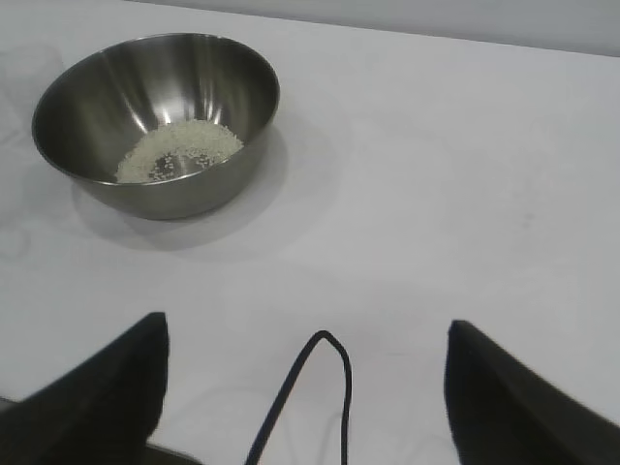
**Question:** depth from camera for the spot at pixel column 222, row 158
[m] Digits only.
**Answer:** 0.508

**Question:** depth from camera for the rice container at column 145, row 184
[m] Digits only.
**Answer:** 0.372

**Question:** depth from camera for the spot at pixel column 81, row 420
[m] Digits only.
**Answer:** 0.078

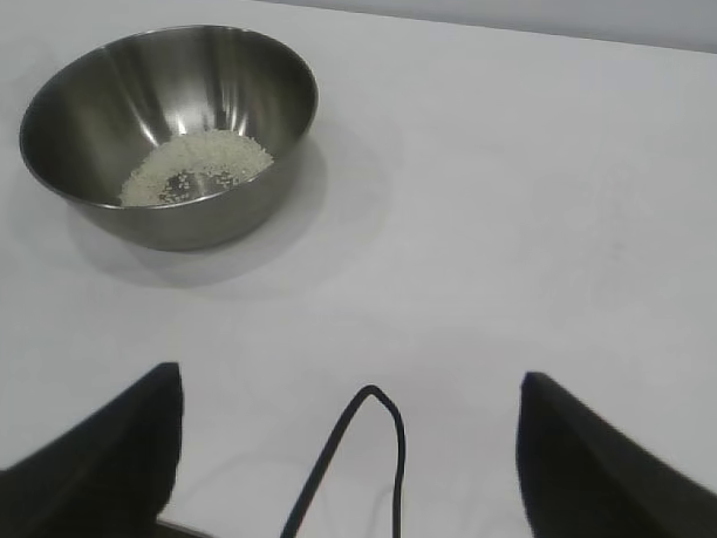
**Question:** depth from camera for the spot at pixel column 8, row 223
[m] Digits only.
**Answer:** 0.484

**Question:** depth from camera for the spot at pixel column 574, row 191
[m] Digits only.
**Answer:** 0.506

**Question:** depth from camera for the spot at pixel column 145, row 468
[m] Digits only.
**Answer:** 0.102

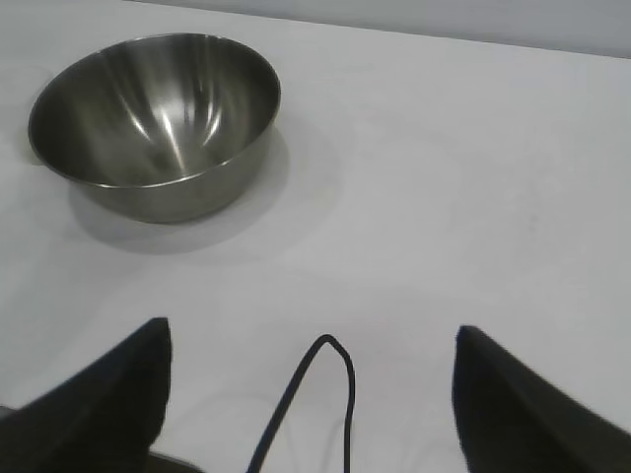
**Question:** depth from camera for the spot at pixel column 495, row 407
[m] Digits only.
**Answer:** 0.098

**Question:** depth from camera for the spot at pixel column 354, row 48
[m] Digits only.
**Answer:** 0.665

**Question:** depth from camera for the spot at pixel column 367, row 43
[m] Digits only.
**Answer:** 0.675

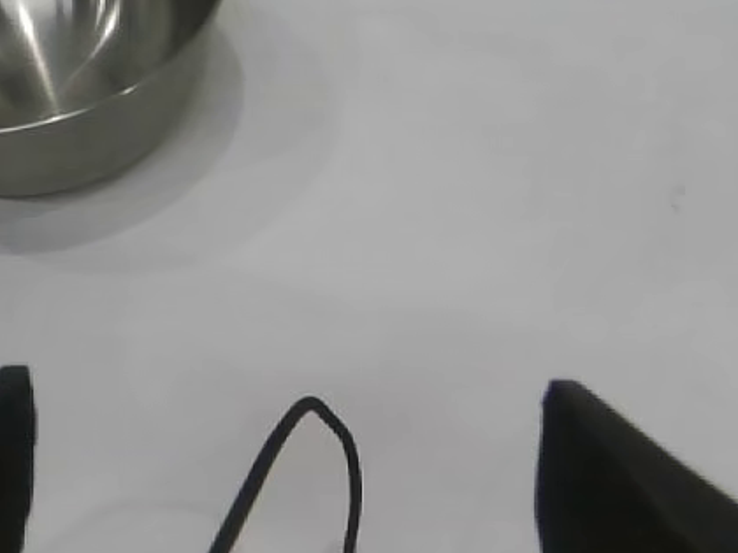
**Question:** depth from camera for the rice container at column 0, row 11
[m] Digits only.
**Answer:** 0.497

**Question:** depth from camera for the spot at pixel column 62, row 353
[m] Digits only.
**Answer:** 0.399

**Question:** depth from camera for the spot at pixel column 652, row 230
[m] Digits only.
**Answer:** 0.463

